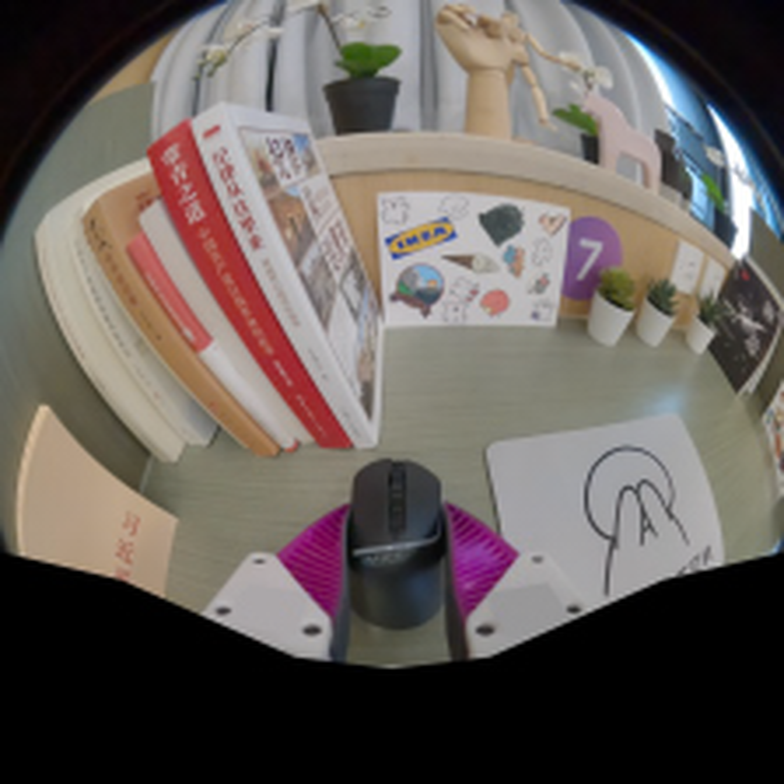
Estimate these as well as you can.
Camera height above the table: 20.1 centimeters.
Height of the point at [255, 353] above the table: 9.9 centimeters.
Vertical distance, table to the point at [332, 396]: 6.2 centimeters.
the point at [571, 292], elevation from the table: 3.6 centimeters.
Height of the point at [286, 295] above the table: 13.4 centimeters.
